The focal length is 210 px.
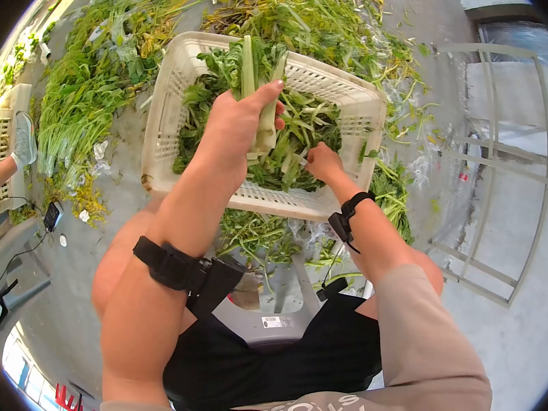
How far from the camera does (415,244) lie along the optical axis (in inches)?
40.86

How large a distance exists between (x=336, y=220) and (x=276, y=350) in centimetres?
33.6

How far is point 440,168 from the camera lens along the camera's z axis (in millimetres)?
950

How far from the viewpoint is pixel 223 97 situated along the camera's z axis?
21.5 cm

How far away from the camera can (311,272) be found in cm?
91.1

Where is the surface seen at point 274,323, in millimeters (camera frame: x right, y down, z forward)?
(0, 275, 439)

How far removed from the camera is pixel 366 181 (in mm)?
483

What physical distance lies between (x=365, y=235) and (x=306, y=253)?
1.810ft

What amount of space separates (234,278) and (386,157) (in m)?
0.885

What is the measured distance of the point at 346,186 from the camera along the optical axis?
45.0cm

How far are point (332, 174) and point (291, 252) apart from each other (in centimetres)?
46.3

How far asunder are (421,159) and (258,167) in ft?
2.812

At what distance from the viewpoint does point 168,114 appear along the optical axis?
42.6 cm

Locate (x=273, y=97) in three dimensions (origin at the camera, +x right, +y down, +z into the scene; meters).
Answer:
(-0.001, -0.120, 0.213)

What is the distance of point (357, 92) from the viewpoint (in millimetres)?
468

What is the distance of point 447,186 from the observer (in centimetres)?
100.5

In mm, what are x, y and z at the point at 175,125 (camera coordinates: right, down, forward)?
(-276, -222, 509)

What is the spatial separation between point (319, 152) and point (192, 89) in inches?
15.31
